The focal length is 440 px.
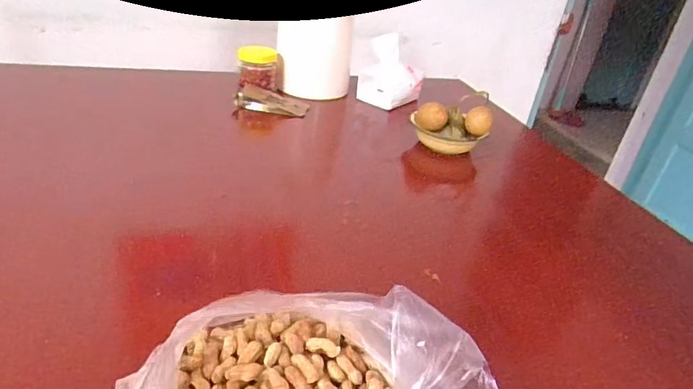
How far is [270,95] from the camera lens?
0.85m

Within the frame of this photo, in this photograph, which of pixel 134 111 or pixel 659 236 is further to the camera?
pixel 134 111

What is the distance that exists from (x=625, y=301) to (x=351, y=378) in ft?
1.68

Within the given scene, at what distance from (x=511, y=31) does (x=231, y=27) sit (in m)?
0.99

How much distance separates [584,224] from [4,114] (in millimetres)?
968

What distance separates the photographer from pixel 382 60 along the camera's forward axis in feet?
2.94

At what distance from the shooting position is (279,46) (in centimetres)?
90.6

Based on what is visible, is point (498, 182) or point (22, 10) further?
point (22, 10)

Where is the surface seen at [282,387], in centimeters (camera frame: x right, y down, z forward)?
(-4.5, 13.6, 31.2)

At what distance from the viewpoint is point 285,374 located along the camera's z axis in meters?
0.32

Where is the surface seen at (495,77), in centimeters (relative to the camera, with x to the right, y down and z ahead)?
(57.1, -44.9, 170.2)

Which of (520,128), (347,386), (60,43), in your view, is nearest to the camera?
(347,386)

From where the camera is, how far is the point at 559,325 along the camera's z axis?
2.419 feet

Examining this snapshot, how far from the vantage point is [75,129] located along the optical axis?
773 millimetres

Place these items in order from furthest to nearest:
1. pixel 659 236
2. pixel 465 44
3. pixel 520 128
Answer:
pixel 465 44 → pixel 520 128 → pixel 659 236

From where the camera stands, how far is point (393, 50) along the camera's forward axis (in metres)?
0.90

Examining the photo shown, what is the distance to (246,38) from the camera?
1.38 meters

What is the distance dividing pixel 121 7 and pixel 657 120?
7.408 feet

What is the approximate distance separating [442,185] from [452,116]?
0.386 feet

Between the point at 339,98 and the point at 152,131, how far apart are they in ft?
1.26

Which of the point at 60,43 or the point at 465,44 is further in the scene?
the point at 465,44

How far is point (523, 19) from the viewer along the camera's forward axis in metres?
1.60

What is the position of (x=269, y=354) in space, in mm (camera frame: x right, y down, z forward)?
(-57, 119, 332)
